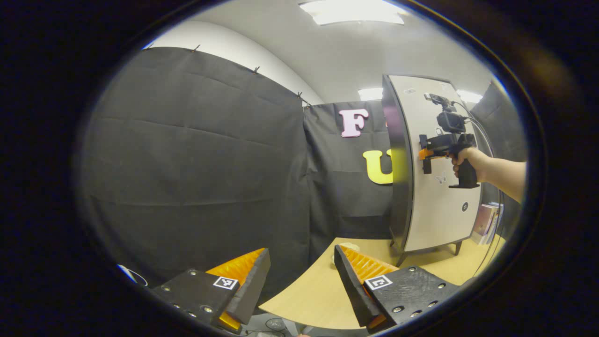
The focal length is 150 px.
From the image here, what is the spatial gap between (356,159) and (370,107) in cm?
70.0

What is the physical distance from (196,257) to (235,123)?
2.836 ft

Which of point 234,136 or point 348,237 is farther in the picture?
point 348,237

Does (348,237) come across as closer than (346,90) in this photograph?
Yes

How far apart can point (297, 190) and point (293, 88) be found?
1987 millimetres

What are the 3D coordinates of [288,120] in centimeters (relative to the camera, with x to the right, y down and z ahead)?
(-8.7, -50.4, 125.8)

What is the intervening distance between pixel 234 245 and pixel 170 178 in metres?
0.505

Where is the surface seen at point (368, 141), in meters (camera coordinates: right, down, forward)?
(0.637, -0.295, 1.238)

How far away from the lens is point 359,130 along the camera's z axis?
1.315 meters

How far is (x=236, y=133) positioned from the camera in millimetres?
801

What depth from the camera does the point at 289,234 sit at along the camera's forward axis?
3.318 ft

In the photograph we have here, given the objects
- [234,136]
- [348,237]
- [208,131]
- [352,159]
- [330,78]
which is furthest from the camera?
[330,78]

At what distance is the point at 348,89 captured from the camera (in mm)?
2821

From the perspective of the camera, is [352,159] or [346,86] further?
[346,86]

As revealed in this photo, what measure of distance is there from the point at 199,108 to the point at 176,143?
0.831ft

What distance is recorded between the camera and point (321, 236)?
1.151 metres

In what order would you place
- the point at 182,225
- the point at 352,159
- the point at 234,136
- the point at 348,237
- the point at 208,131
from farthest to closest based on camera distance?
the point at 352,159 → the point at 348,237 → the point at 234,136 → the point at 208,131 → the point at 182,225

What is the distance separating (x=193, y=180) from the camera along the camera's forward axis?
0.560m

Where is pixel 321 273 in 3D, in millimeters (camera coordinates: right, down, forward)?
(97, 504, 495)

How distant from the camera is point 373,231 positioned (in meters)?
0.966

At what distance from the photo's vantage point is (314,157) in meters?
1.343

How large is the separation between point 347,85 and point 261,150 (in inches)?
115.67

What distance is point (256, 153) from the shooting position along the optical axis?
0.914 meters
